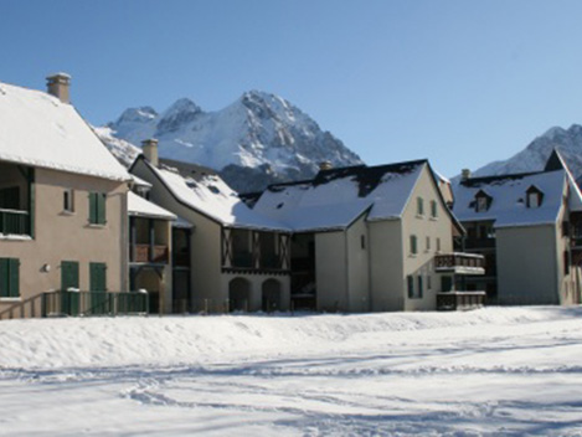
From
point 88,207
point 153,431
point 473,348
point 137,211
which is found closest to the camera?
point 153,431

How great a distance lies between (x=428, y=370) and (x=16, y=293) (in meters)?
15.3

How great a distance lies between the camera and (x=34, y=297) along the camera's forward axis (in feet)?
95.4

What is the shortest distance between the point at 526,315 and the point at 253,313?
16218mm

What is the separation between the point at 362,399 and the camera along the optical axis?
46.7ft

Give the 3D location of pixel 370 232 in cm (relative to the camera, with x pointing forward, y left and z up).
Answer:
(4903, -430, -78)

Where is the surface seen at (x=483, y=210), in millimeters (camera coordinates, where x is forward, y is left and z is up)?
(63815, -13463, 565)

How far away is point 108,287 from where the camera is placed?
32.3m

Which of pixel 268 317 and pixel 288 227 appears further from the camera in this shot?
pixel 288 227

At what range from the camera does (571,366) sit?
18771mm

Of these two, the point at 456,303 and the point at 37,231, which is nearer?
the point at 37,231

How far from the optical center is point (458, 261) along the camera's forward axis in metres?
52.4

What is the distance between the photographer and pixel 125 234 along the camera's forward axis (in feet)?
110

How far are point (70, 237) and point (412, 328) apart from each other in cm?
1616

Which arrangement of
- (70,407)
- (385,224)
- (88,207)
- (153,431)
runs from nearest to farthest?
(153,431), (70,407), (88,207), (385,224)

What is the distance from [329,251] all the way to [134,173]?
1159 cm

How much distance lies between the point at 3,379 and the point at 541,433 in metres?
11.3

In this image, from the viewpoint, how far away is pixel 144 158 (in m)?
49.5

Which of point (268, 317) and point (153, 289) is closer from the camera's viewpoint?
point (268, 317)

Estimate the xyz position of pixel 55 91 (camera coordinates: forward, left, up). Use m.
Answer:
(37.53, 10.06, 5.44)

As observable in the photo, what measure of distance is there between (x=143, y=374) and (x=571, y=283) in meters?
48.8

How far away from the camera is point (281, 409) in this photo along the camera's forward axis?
42.9 ft

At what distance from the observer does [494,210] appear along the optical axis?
2483 inches
